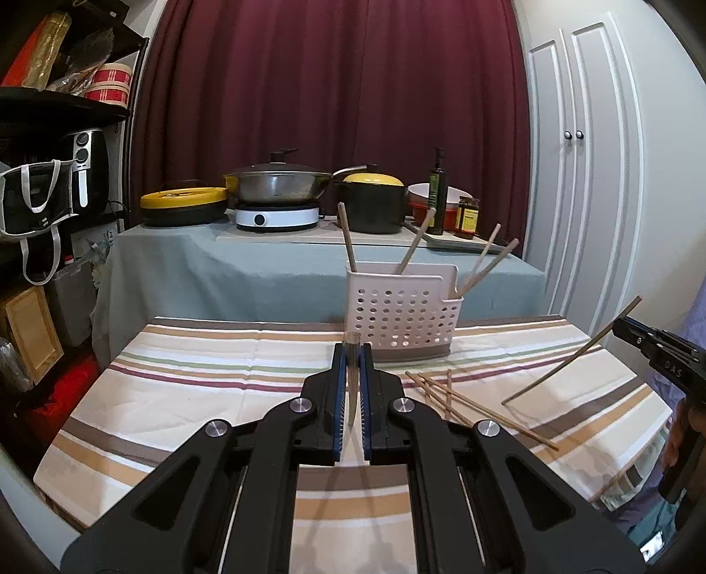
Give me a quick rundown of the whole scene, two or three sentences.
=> A gripper is holding a stick upright over a table with a striped cloth, with more sticks lying loose and some standing in a white perforated basket. Behind it, a counter draped in blue-grey cloth holds pots, a pan and some bottles in front of a dark red curtain. There's a black shelf on the left, a white cabinet on the right, and a second gripper holding another stick at the right edge.
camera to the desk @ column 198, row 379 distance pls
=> ~13.1 inches.
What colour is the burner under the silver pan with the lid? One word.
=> White
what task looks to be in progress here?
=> putting sticks into the basket
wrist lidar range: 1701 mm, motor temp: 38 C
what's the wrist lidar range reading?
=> 1701 mm
